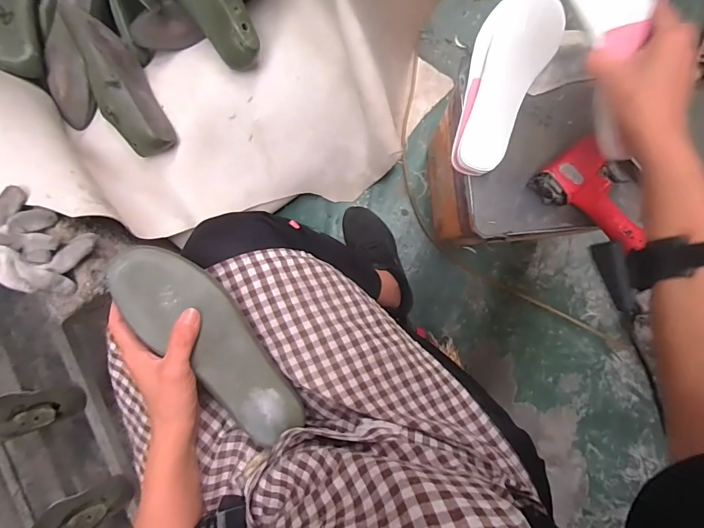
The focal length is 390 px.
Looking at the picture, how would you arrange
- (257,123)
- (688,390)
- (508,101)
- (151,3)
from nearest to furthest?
(688,390)
(508,101)
(151,3)
(257,123)

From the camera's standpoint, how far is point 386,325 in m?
0.46

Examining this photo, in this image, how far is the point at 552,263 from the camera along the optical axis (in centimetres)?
88.3

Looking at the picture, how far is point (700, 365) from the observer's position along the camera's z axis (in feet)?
1.03

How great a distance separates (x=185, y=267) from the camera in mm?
393

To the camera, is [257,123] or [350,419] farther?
[257,123]

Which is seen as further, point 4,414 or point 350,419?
point 4,414

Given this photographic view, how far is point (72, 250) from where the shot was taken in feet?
1.86

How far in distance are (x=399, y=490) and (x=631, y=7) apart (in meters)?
0.49

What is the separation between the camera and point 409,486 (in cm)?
26.2

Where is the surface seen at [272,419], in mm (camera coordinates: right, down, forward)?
(-83, 161, 408)

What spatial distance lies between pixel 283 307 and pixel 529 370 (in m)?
0.69

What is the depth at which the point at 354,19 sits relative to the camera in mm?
595

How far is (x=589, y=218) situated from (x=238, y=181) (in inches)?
23.98

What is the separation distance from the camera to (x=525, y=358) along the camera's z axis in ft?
2.90

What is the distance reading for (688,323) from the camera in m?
0.32

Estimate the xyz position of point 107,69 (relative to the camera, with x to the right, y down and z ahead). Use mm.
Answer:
(-396, -315, 637)

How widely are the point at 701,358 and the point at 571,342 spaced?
61.1 centimetres

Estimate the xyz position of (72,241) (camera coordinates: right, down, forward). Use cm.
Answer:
(-40.3, -3.2, 56.8)

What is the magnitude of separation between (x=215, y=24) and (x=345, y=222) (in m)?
0.43

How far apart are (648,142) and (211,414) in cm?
51.2

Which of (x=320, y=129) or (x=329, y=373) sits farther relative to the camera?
(x=320, y=129)

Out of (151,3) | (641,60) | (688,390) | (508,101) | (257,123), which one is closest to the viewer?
(688,390)
